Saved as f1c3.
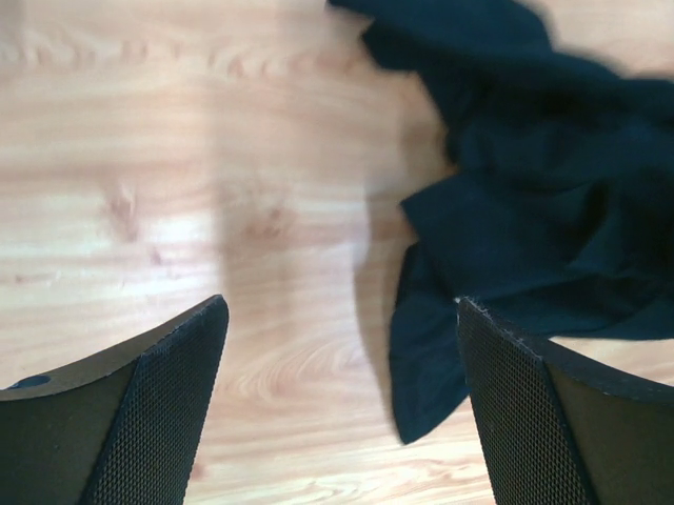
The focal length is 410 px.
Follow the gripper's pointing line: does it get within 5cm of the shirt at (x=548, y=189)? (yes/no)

no

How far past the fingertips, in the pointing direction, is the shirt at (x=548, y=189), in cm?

10.5cm along the approach axis.

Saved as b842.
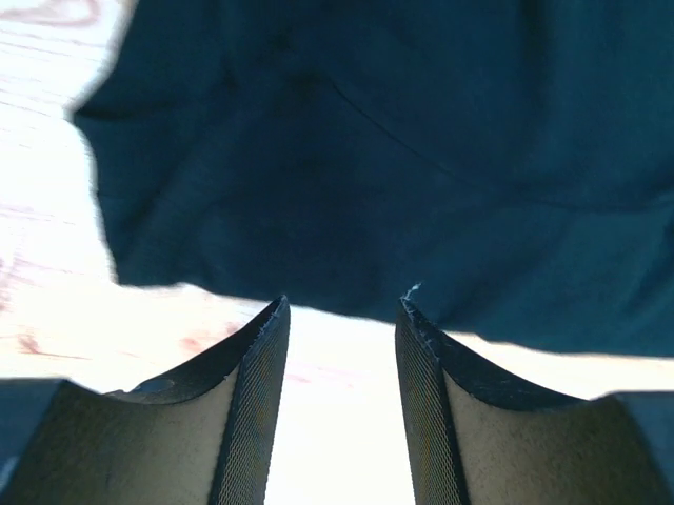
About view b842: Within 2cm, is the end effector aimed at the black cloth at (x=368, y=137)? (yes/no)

no

